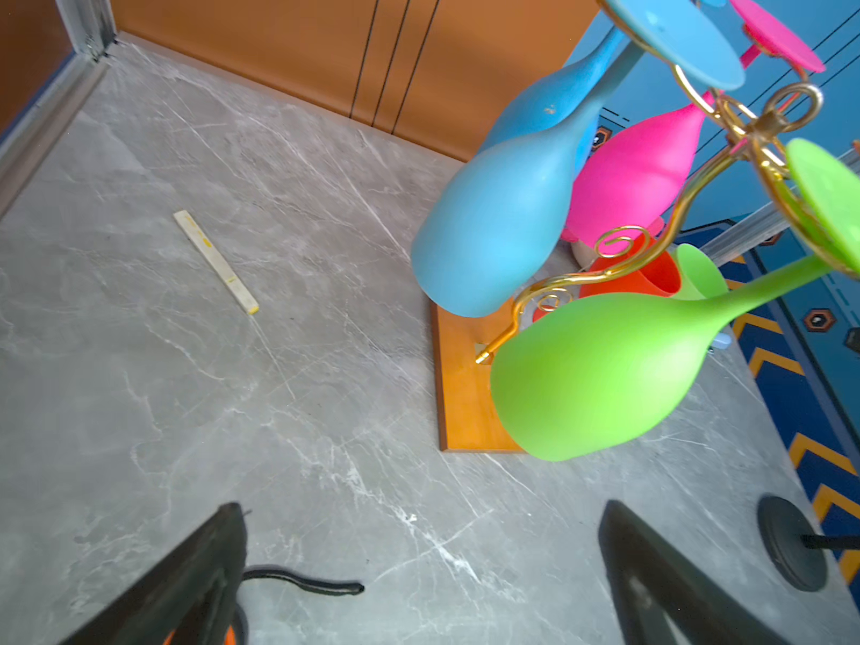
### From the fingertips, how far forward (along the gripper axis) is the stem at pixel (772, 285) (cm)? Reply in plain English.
Counting only the direction the gripper points, the stem at pixel (772, 285) is ahead of the jaw tips by 6.3 centimeters.

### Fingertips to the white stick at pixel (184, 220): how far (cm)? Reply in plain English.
The straight-line distance between the gripper tips and the white stick at pixel (184, 220) is 41.1 centimeters.

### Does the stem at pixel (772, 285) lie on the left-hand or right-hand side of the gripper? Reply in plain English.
The side of the gripper that the stem at pixel (772, 285) is on is the right.

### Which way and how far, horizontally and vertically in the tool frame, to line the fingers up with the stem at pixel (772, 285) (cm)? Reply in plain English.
The sideways and vertical offset from the gripper's axis to the stem at pixel (772, 285) is 13.2 centimeters to the right and 3.7 centimeters up.

